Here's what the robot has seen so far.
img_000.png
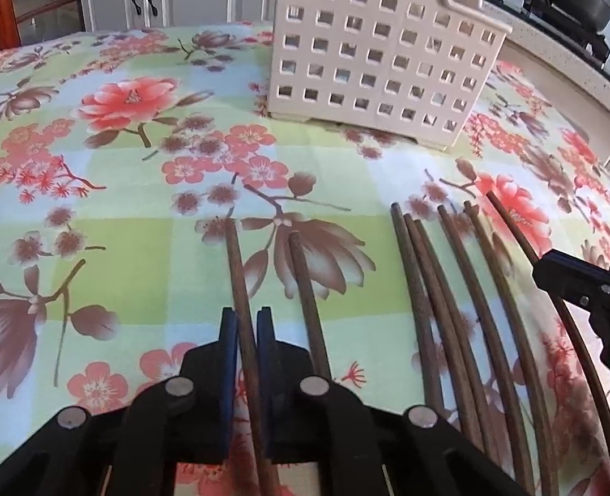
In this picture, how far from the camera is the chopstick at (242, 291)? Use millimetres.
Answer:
147 mm
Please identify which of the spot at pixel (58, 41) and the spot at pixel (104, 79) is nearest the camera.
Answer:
the spot at pixel (104, 79)
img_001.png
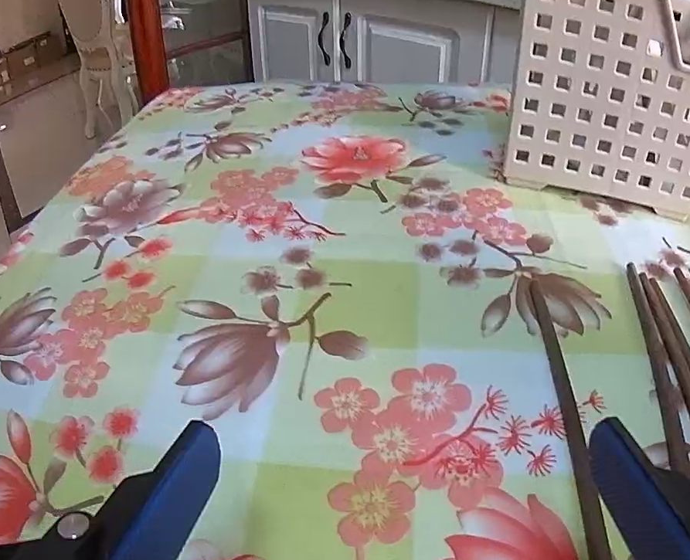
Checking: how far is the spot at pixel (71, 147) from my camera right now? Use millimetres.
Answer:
2284 mm
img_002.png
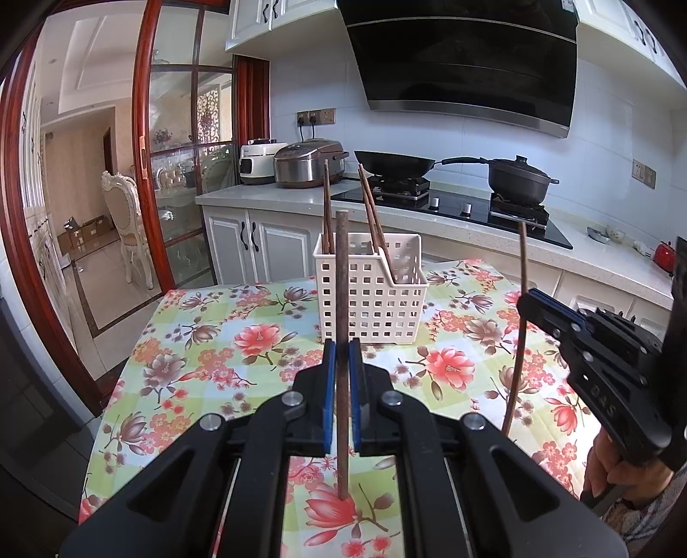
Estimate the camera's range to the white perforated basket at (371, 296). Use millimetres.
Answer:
343 mm
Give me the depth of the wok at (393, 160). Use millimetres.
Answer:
816 mm
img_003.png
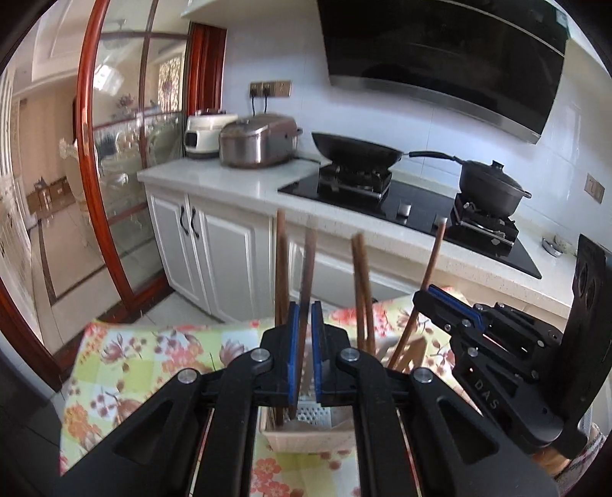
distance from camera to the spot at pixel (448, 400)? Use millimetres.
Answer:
51 mm
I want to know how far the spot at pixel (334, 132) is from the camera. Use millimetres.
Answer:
988 mm
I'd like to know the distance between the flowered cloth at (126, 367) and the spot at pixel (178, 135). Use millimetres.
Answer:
1375 mm
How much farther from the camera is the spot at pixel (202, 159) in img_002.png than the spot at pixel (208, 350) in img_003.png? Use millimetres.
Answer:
955 mm
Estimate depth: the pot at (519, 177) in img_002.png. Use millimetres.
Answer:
644 mm
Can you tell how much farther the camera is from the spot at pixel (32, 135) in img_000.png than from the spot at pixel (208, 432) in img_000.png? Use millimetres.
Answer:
118 mm
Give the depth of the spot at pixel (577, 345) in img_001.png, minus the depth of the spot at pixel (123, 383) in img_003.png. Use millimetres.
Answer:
-37 mm
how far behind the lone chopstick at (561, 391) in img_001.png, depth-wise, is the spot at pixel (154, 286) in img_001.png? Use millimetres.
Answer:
65 mm
